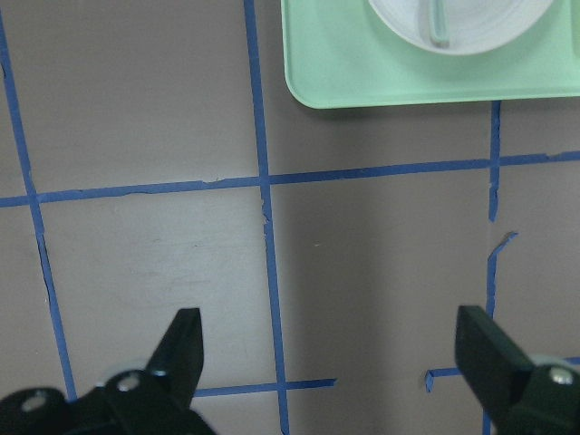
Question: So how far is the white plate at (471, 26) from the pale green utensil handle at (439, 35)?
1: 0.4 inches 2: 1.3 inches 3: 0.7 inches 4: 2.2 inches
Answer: 2

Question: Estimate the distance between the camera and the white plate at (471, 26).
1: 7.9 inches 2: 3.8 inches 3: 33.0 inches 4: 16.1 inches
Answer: 4

